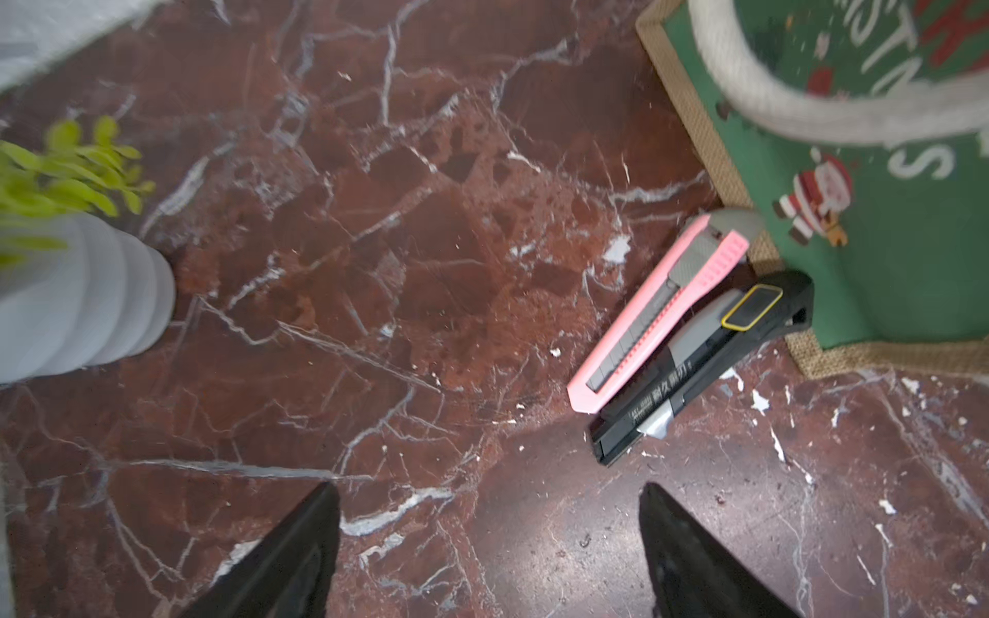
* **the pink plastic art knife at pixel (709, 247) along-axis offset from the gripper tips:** 14 centimetres
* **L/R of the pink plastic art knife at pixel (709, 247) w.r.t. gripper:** right
